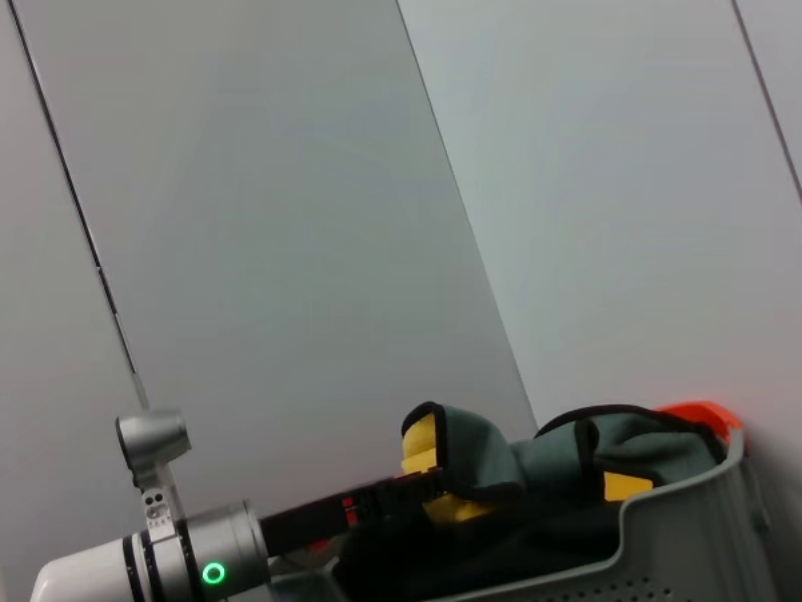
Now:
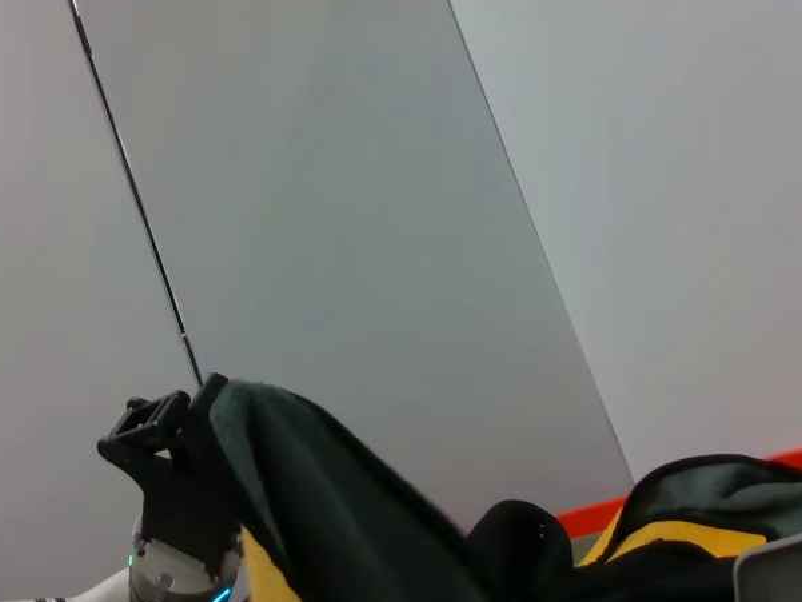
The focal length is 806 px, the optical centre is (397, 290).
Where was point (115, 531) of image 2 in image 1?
[25, 466]
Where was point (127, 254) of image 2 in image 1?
[40, 185]
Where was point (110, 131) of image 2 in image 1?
[23, 55]
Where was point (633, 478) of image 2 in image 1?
[536, 423]
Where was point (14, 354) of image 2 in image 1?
out of view
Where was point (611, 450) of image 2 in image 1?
[517, 396]
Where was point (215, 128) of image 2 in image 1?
[136, 58]
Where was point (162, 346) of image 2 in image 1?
[76, 282]
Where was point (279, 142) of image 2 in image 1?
[203, 77]
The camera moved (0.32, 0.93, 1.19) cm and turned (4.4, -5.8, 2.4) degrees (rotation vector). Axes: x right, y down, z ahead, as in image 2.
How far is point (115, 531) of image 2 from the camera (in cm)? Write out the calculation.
In image 1: (25, 466)
Lens distortion: small
Corrected for the turn = (25, 466) rotated by (-4.4, 5.8, -2.4) degrees = (122, 537)
Parallax in x = 122 - 115 = 7 px, too small to triangulate
Estimated depth: about 74.0 cm
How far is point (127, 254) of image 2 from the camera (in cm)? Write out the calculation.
In image 1: (40, 185)
Lens distortion: small
Corrected for the turn = (40, 185) rotated by (-4.4, 5.8, -2.4) degrees = (133, 263)
Parallax in y = 263 - 254 = 9 px, too small to triangulate
Estimated depth: about 79.4 cm
